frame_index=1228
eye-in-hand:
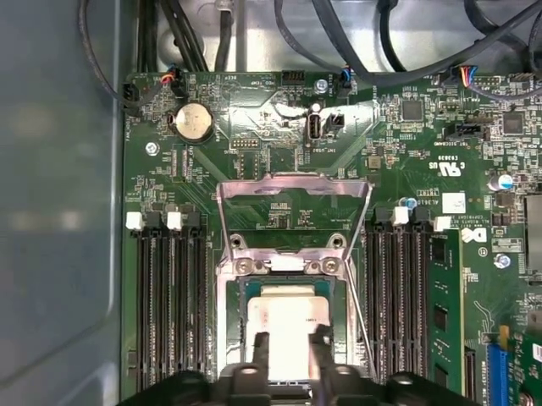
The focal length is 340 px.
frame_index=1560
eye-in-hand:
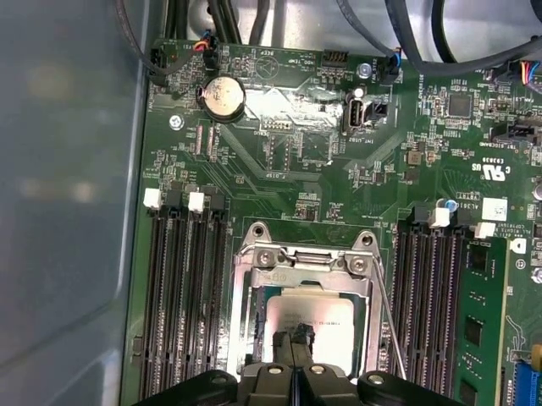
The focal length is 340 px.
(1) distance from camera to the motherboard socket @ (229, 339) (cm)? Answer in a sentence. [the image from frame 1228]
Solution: It's roughly 18.1 cm from the lens.
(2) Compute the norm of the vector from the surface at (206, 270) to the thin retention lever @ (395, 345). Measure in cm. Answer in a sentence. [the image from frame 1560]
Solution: They're about 10.4 cm apart.
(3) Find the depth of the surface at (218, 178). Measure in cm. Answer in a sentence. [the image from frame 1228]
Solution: Its depth is about 18.8 cm.
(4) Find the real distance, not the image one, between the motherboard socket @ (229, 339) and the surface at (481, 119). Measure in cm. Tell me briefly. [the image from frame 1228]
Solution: approx 18.7 cm
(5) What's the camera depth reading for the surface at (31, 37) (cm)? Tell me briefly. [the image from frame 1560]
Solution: 9.3 cm.
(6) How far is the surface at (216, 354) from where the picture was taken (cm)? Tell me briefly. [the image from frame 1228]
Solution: Around 18.1 cm.
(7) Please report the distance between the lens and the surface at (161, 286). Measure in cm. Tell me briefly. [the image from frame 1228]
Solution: Around 18.2 cm.
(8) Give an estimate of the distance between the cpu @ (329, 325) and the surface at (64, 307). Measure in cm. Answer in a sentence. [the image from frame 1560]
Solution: My estimate is 11.4 cm.
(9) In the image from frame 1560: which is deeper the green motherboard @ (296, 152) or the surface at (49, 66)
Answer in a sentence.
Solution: The green motherboard @ (296, 152), it's more distant.
